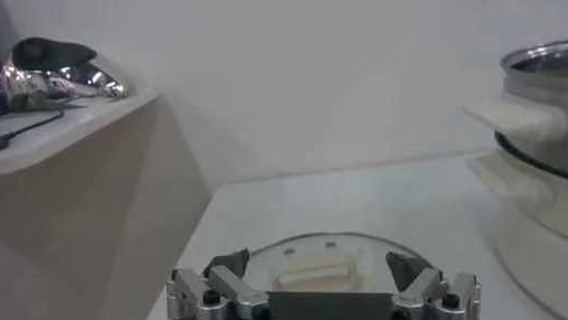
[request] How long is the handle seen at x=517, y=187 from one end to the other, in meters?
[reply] It measures roughly 0.078 m.
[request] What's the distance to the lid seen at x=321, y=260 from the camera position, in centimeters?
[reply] I'd estimate 35.8 cm.
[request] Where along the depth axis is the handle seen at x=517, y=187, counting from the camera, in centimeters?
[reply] Depth: 30.3 cm.
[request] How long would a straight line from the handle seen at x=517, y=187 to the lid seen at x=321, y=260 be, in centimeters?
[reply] roughly 18.8 cm
